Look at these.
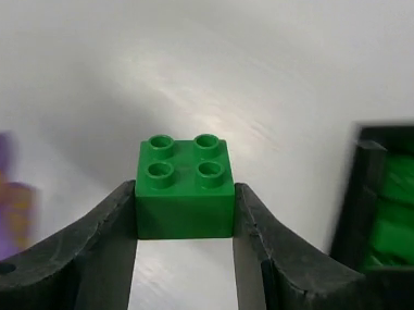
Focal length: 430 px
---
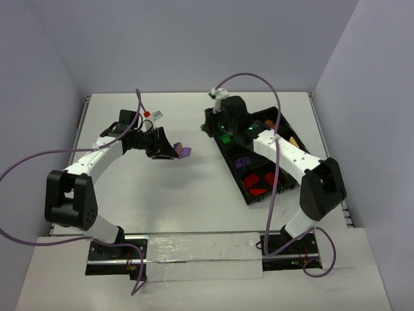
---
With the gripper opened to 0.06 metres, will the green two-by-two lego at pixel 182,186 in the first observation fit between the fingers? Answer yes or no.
Yes

